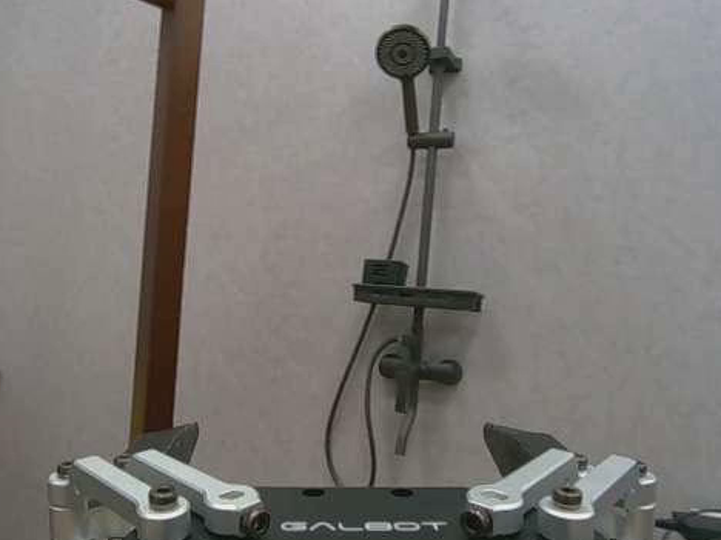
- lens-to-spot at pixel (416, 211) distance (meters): 1.48
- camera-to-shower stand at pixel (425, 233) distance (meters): 1.42
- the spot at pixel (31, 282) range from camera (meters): 1.88
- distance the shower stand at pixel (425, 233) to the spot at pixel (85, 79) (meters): 1.23
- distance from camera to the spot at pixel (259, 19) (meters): 1.68
